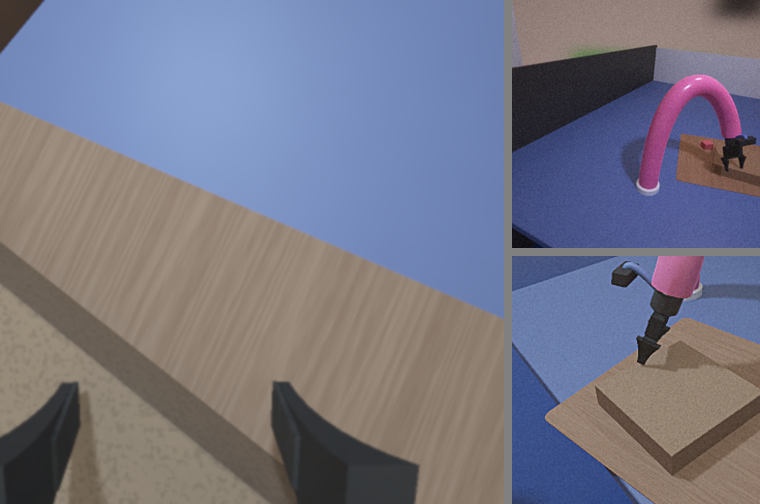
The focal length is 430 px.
Q: What's the camera's distance to the spot at pixel (402, 129)?
a) 0.203 meters
b) 0.439 meters
A: a)
Q: Can you tell if the spot at pixel (302, 361) is more than 0.4 meters away from the camera?
a) No
b) Yes
A: a)
Q: 0.1 meters: is the spot at pixel (402, 370) farther than that from the camera?
a) No
b) Yes
A: b)
Q: Estimate the distance from the camera to the spot at pixel (29, 275).
a) 0.172 meters
b) 0.315 meters
c) 0.578 meters
A: a)
Q: Could you check if the spot at pixel (67, 153) is closer to the camera than 0.4 meters?
a) No
b) Yes
A: b)
